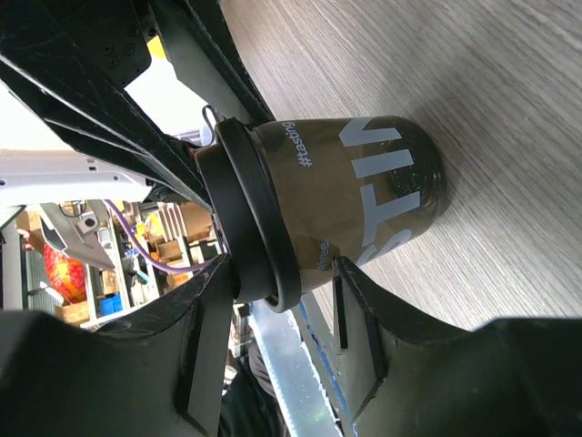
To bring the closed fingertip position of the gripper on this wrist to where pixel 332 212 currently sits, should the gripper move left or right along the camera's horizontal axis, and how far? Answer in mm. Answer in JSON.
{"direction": "right", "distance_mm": 18}

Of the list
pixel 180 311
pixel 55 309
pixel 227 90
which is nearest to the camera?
pixel 180 311

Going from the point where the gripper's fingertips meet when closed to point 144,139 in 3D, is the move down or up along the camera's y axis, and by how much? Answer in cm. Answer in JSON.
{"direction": "up", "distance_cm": 4.8}

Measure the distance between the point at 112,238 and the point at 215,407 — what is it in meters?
4.20

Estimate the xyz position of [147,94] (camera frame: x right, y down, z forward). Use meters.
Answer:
(-0.305, -0.261, 0.746)

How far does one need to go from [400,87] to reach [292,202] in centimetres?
10.0

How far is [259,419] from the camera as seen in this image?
1.08 meters

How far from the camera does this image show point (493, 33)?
0.13 metres

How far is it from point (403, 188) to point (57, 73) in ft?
0.44

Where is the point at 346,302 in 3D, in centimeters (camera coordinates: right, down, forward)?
(1.7, 2.7, 11.2)

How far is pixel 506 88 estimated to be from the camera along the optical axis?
13.2 cm

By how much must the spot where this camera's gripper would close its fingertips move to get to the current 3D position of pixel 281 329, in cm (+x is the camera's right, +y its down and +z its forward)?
(-1.5, 16.7, 44.5)

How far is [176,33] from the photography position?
147 mm

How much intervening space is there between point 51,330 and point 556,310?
16.4 centimetres

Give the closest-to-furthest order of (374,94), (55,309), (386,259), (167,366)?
(167,366) < (374,94) < (386,259) < (55,309)

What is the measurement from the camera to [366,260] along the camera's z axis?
15.8cm

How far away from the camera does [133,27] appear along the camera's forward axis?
0.16m

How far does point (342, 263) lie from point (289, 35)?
0.747 ft

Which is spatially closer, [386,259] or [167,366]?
[167,366]

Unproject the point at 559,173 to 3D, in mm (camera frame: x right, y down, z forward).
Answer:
(93, -15, 122)

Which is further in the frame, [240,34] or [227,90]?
[240,34]

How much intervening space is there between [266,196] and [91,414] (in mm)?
87

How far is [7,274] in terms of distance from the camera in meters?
3.57

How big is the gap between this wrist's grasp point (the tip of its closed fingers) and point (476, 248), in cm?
9.0

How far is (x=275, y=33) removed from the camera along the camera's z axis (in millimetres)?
311

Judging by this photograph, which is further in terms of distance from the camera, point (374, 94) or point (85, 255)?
point (85, 255)

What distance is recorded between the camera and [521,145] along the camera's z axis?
132mm
